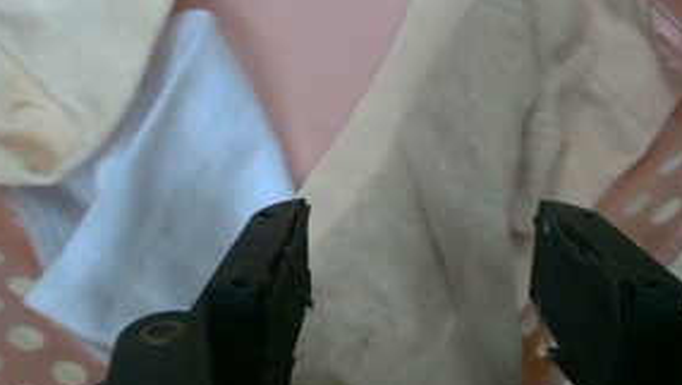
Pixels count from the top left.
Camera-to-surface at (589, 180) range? 15.8 cm
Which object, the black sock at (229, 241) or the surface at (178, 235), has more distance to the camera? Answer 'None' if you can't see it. None
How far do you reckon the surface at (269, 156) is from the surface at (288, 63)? 3.2 cm
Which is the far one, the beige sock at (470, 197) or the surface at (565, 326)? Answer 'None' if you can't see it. the beige sock at (470, 197)
